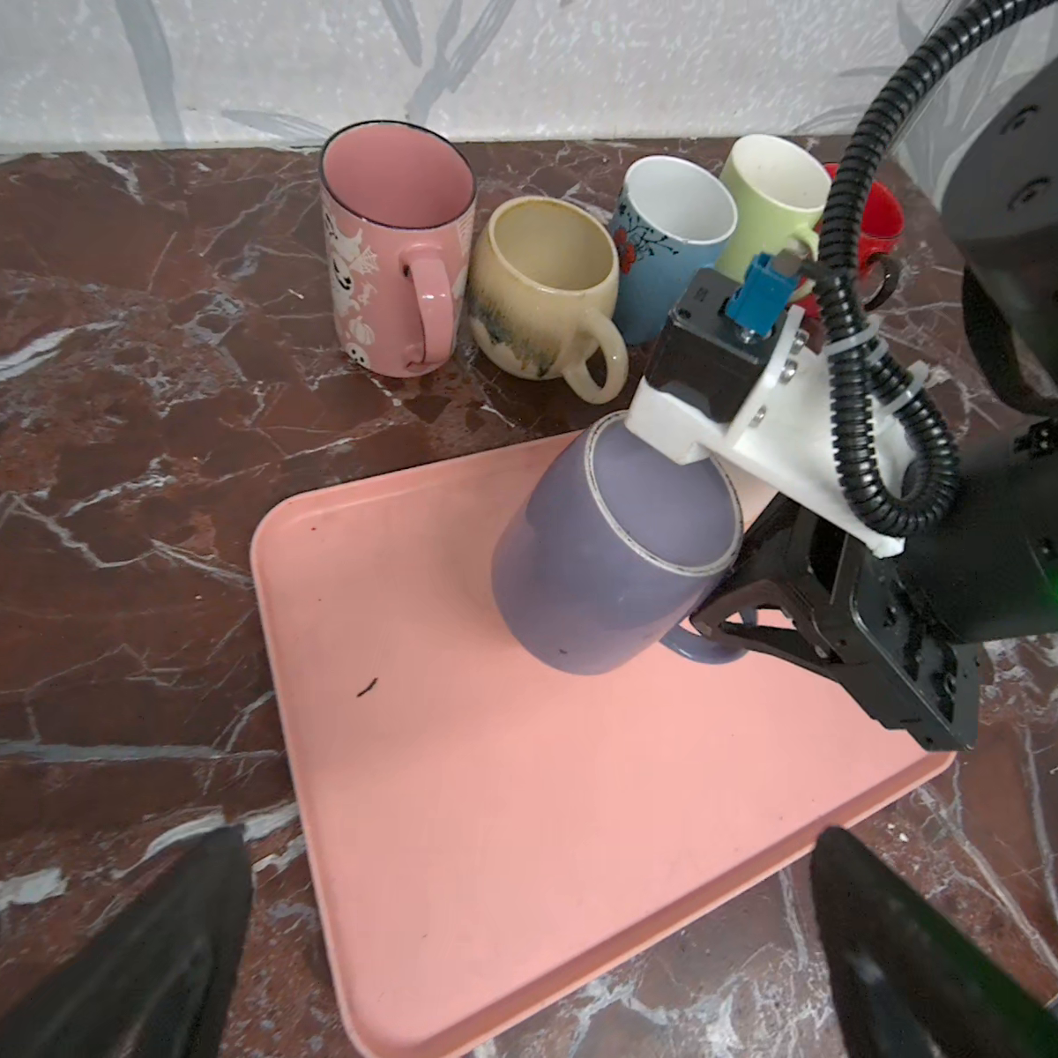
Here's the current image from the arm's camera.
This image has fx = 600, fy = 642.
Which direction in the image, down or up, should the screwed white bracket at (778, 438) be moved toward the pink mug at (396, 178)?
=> up
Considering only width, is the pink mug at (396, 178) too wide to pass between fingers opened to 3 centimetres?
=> yes
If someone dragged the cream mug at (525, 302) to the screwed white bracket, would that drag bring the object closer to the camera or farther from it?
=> closer
